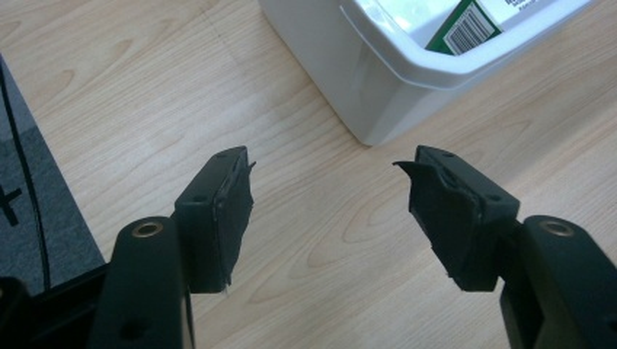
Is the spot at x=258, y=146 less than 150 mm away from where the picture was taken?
Nope
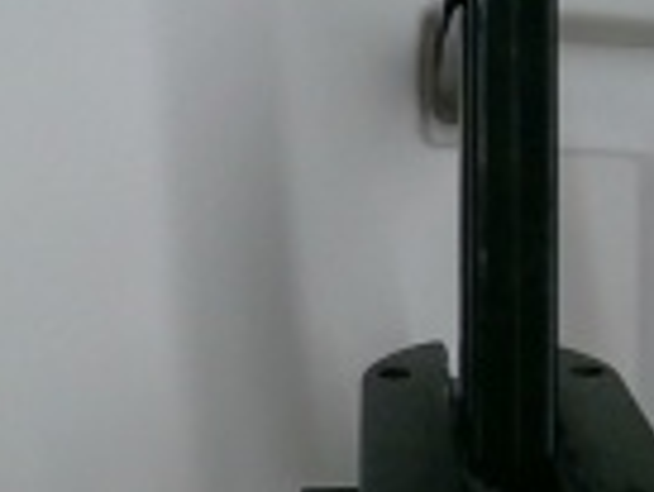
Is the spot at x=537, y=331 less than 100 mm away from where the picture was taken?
Yep
